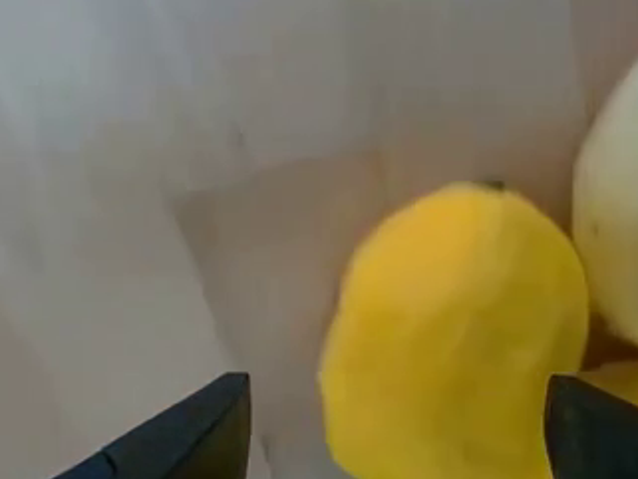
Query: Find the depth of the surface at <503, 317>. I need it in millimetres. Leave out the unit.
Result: 111
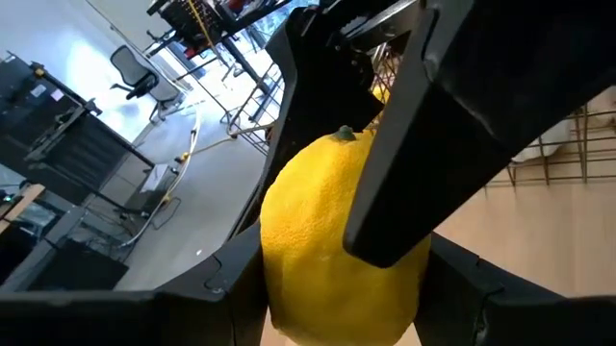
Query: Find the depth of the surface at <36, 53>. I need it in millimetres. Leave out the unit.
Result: 3433
